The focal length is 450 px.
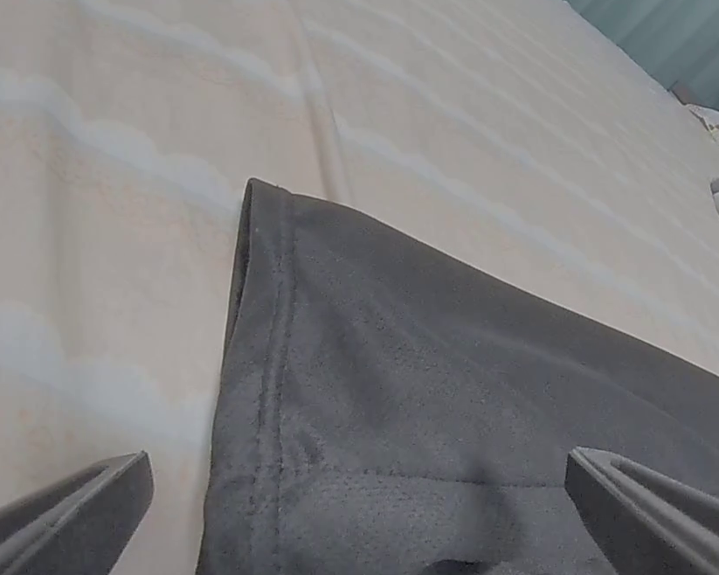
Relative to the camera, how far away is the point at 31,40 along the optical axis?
5.38 inches

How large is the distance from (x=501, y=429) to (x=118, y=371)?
117mm

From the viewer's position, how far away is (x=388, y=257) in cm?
16.3

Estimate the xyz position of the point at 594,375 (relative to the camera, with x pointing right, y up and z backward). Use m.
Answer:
(0.104, -0.040, -0.187)

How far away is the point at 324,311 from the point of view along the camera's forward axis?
0.452ft

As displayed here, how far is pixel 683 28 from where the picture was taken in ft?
4.31

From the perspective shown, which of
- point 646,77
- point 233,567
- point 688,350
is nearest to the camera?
point 233,567

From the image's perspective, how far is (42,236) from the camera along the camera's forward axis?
0.11m

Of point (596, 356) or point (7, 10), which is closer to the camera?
point (7, 10)

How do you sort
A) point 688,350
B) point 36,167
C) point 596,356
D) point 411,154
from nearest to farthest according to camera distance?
point 36,167 → point 596,356 → point 411,154 → point 688,350

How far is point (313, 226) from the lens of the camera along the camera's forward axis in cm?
15.3

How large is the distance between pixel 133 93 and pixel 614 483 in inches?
7.52

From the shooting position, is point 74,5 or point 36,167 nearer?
point 36,167

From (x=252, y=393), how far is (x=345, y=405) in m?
0.03

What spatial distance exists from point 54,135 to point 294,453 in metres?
0.12

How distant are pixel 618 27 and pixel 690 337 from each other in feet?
5.30

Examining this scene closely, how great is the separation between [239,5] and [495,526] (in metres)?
0.27

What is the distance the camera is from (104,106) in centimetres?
14.1

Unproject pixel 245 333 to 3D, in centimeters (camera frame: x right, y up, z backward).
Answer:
(-3.2, -1.3, -12.4)

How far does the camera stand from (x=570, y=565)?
5.12 inches

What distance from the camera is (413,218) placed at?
19.8cm

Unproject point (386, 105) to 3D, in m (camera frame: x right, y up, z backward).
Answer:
(0.015, 0.099, -0.235)

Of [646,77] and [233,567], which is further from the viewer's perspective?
[646,77]
